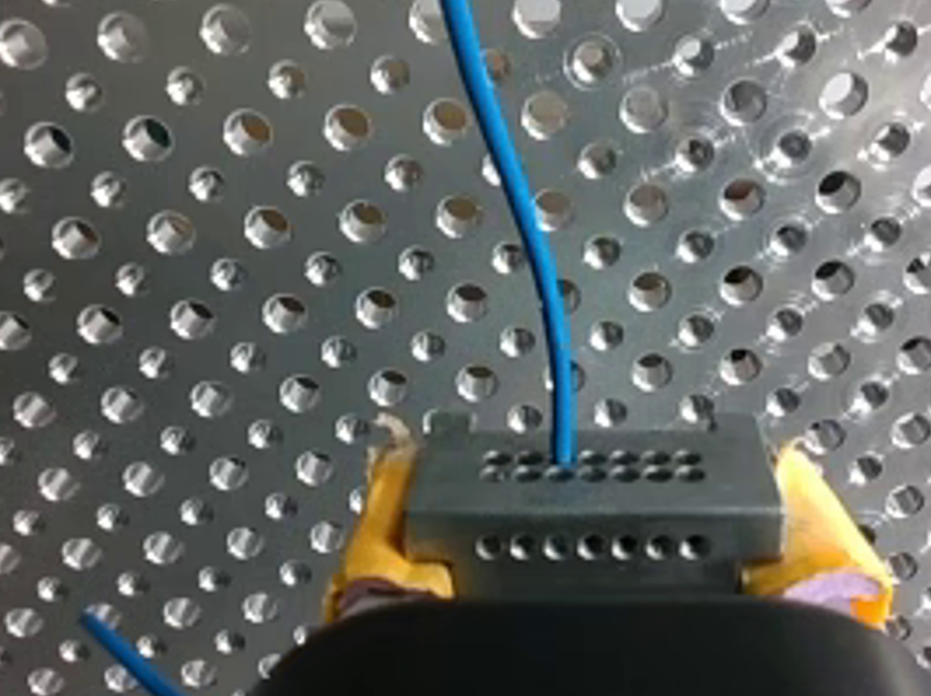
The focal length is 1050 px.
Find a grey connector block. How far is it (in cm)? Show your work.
Location: (645, 522)
Opposite edges: (407, 507), (778, 507)
Span in the image = 778 - 407 = 371 px
Real span: about 4.2 cm
Depth = focal length * real span / span in the image = 1050 * 4.2 / 371 = 11.9 cm
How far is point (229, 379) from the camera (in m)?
0.239
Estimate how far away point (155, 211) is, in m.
0.221
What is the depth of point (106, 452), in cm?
24.7
